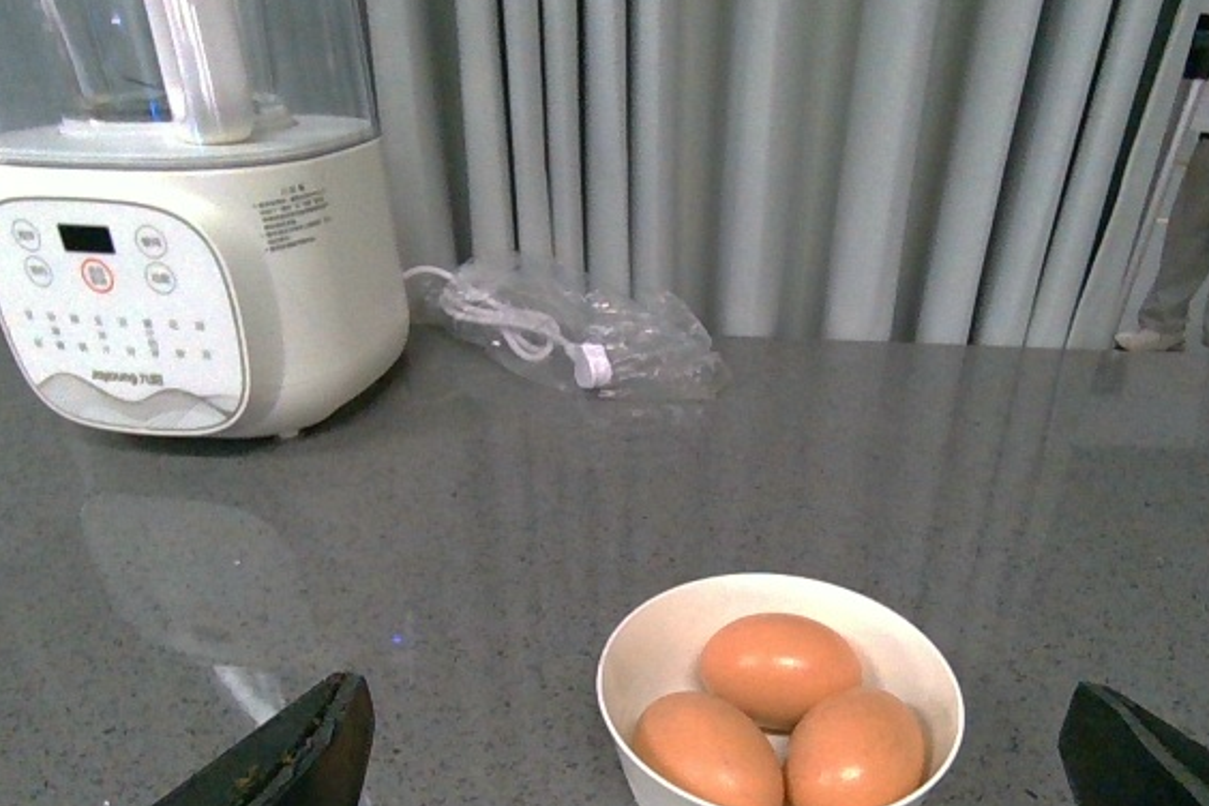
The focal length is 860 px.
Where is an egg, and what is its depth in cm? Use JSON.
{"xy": [691, 738], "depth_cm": 26.6}
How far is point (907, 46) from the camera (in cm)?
59.7
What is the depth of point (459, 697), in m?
0.337
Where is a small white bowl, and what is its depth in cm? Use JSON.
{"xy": [654, 648], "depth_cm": 31.1}
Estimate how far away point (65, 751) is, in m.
0.311
